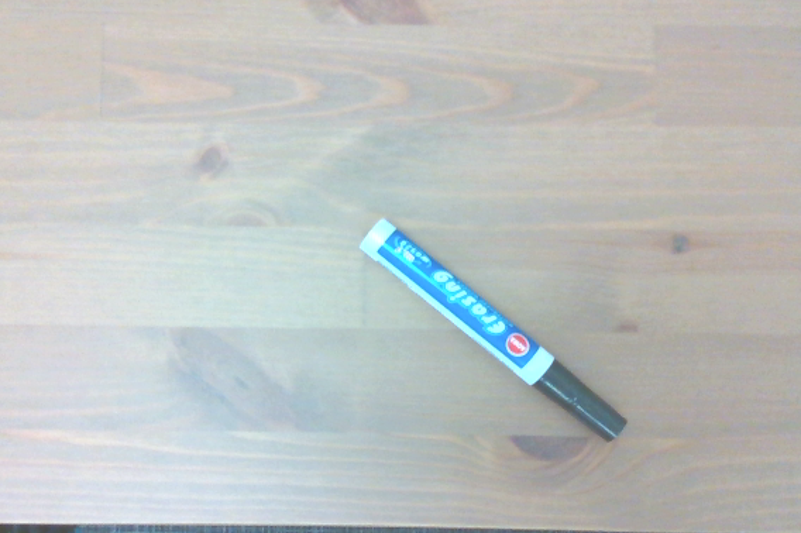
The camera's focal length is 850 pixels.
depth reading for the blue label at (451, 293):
0.36 m
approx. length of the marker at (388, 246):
0.13 m
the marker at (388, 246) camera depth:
0.36 m
